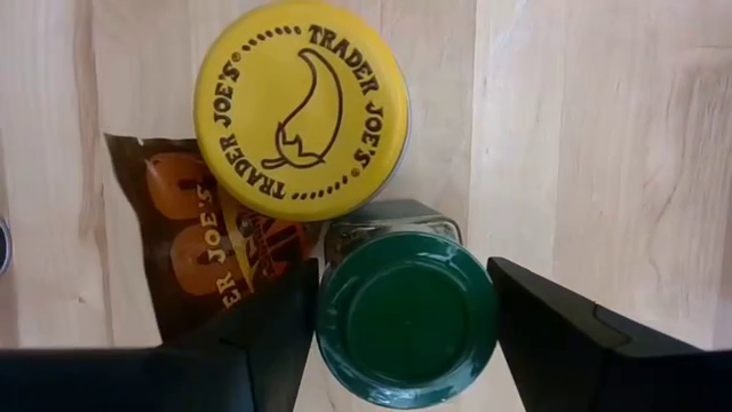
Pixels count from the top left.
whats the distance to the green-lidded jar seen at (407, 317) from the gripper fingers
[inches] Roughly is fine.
around 1 inch
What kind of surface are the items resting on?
They are on a light-coloured wooden surface with visible grain.
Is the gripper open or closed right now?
Partly open, around the green-lidded jar
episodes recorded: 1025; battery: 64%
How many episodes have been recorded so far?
So far, 1025 episodes have been recorded.
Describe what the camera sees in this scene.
Seen from above, a dark gripper has its fingers on either side of a glass jar with a green lid. Beside it are a round yellow Trader Joe's lid with a pepper drawing and a brown and orange Trader Joe's packet. They are all on a light wooden surface, and a small part of another round object shows at the left edge.
